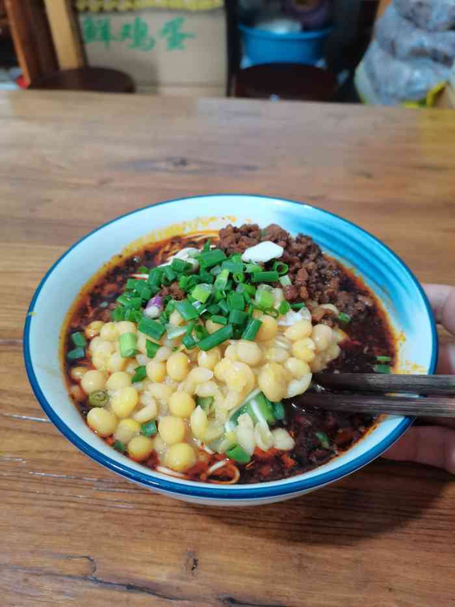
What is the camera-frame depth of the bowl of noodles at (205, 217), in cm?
23.3
